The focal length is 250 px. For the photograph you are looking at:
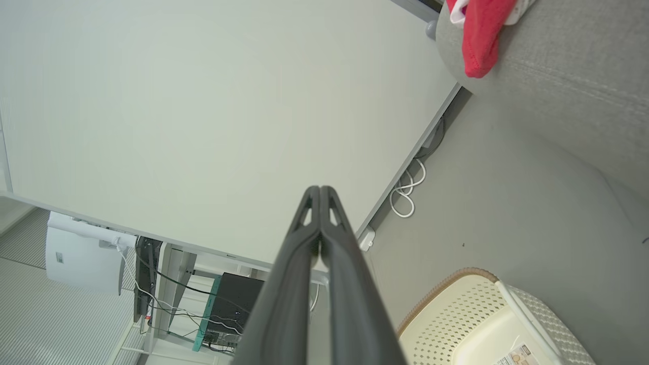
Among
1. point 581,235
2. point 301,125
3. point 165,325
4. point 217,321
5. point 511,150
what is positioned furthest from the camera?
point 217,321

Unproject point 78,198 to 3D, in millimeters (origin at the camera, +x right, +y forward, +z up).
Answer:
(-790, 770, -58)

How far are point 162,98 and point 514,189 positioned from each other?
2.849 feet

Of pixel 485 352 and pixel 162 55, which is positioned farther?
pixel 162 55

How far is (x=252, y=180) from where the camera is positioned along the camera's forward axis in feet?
2.583

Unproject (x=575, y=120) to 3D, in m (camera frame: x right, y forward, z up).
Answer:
(0.200, 0.185, 0.048)

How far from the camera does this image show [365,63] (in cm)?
63.2

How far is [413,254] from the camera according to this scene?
0.738 m

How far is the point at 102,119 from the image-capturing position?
65.2 centimetres

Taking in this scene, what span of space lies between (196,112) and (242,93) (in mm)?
138

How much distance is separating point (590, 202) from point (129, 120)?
102.7 cm

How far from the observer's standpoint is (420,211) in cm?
76.8

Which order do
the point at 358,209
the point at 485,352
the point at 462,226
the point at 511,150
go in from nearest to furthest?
the point at 485,352 → the point at 511,150 → the point at 462,226 → the point at 358,209

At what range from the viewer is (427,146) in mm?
809

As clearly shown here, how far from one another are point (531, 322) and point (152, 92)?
87.1cm

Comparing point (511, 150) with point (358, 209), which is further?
point (358, 209)

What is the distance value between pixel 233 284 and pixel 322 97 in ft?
6.196

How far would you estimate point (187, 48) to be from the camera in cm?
58.3

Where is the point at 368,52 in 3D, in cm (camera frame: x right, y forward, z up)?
(11.6, 62.0, 32.4)

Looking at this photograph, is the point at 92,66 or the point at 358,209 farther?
the point at 358,209

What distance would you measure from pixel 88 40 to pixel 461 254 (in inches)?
40.28

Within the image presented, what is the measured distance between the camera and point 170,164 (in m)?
0.737

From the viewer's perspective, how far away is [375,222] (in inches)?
38.89
